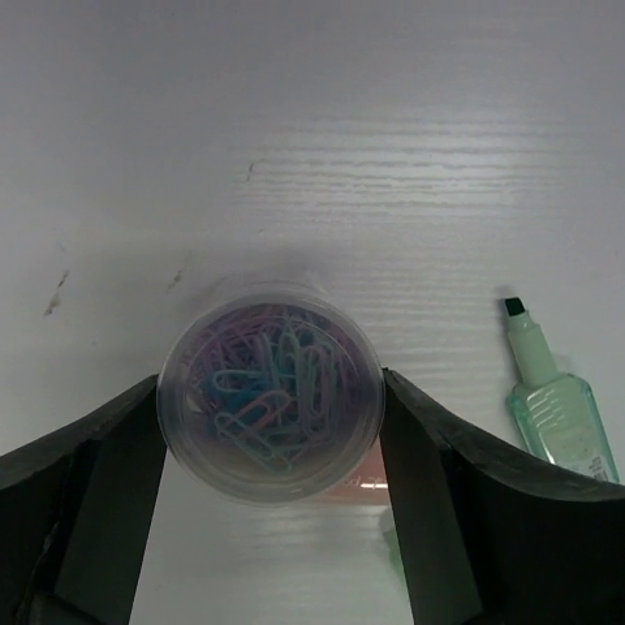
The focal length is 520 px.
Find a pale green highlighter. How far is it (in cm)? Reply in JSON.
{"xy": [550, 406], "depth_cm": 17.6}
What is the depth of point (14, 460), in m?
0.09
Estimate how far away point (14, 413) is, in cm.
18.7
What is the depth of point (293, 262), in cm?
17.9
